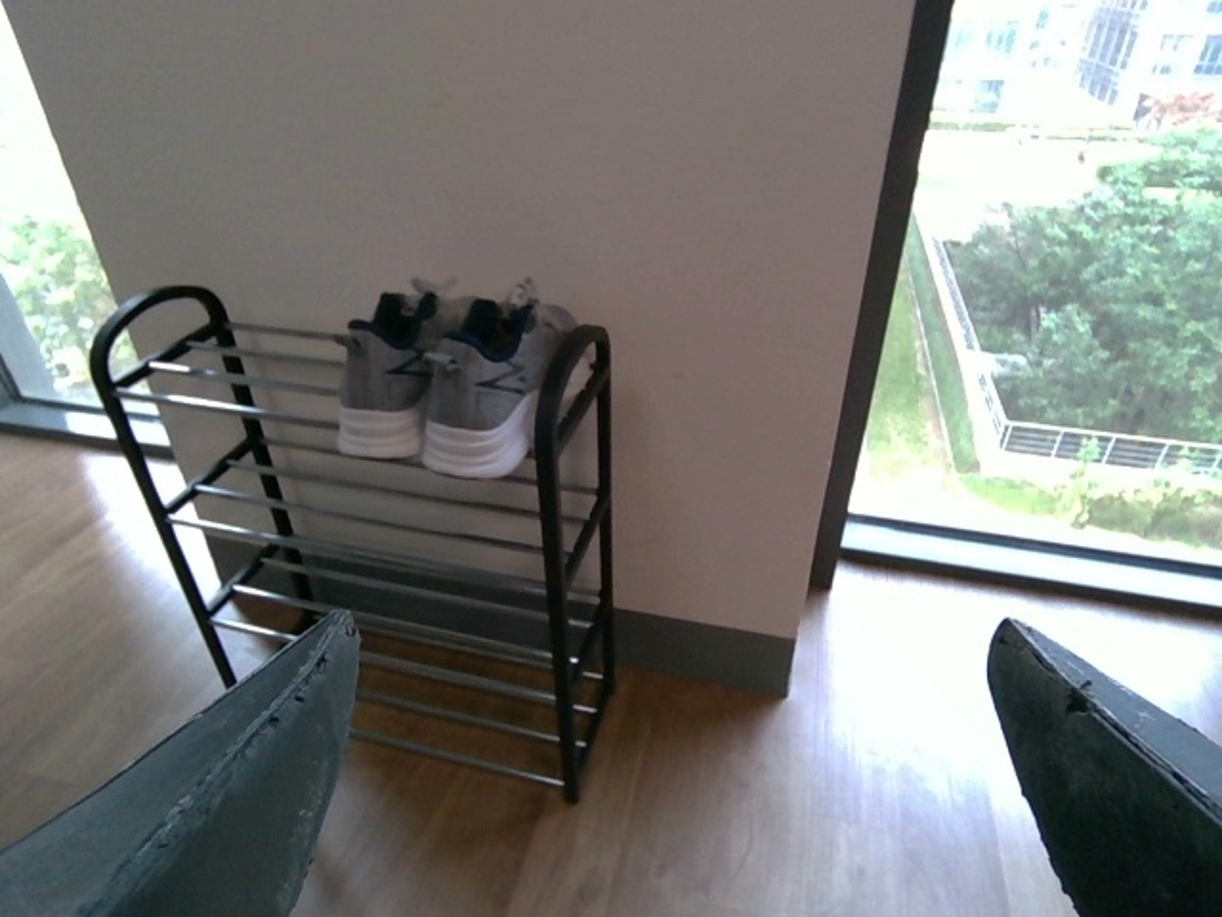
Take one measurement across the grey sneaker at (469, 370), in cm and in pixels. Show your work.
Real span ≈ 8.8 cm
Endpoints: (428, 355), (537, 396)
Apparent span = √((537 - 428)² + (396 - 355)²) = 116 px
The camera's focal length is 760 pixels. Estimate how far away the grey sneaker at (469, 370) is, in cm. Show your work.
Depth = focal length · real span / apparent span = 760 · 8.8 / 116 = 57.7 cm
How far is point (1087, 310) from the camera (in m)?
1.03
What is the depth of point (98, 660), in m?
1.14
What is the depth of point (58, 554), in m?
1.33
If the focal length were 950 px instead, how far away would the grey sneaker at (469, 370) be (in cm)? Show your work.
Depth = focal length · real span / apparent span = 950 · 8.8 / 116 = 72.1 cm
